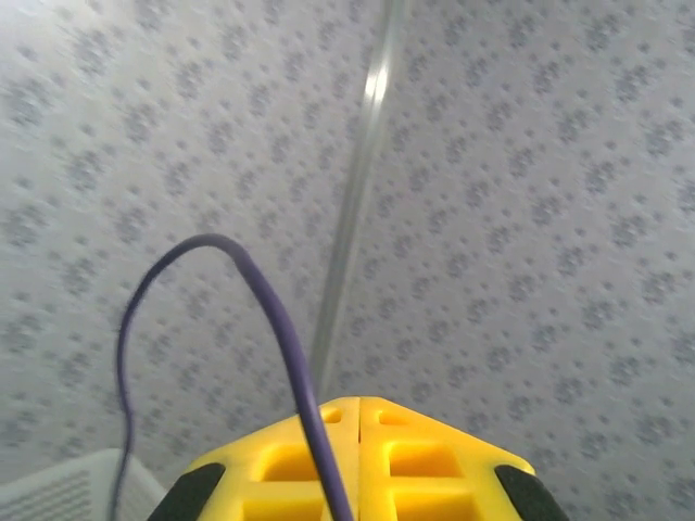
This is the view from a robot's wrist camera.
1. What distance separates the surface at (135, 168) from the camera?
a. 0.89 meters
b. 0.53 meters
b. 0.53 meters
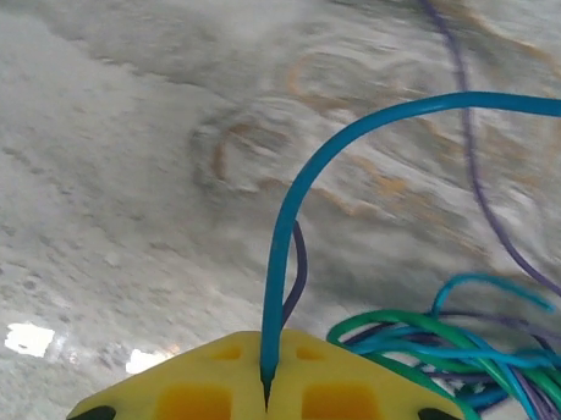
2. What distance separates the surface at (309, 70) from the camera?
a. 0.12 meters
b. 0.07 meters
a. 0.12 meters
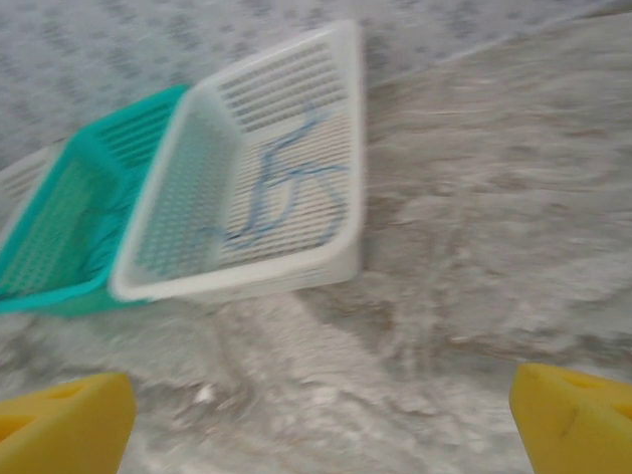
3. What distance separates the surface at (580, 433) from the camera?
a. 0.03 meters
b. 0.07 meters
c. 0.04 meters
b. 0.07 meters
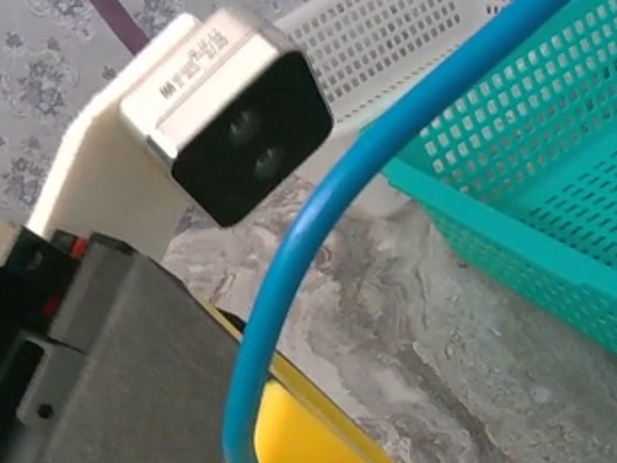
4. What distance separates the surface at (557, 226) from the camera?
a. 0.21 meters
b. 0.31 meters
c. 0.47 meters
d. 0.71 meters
c. 0.47 meters
